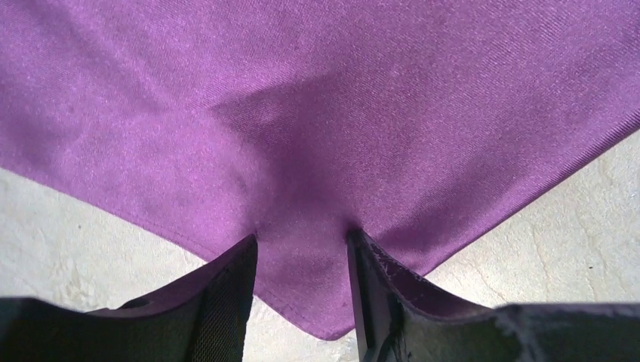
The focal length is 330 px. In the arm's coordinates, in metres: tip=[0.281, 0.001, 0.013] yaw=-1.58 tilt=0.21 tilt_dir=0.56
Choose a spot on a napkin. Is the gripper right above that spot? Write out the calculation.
Napkin: at (316, 114)
Where the gripper would land: (308, 234)
Offset right in the image ≈ 0.003 m
Offset up in the image ≈ 0.060 m
Image right, in the arm's axes = (cos(yaw), sin(yaw)) = (cos(-1.58), sin(-1.58)) = (-0.009, -1.000)
Image up, in the arm's axes = (-sin(yaw), cos(yaw)) = (1.000, -0.009)
Move = offset right × image right + offset up × image up = 0.003 × (-0.009, -1.000) + 0.060 × (1.000, -0.009) = (0.060, -0.004) m
Goal = tip + move = (0.281, 0.001) + (0.060, -0.004) = (0.341, -0.003) m
Distance to move = √(0.060² + (-0.004)²) = 0.060 m
Lined up (within 0.02 m)? 0.060 ≥ 0.02, so no
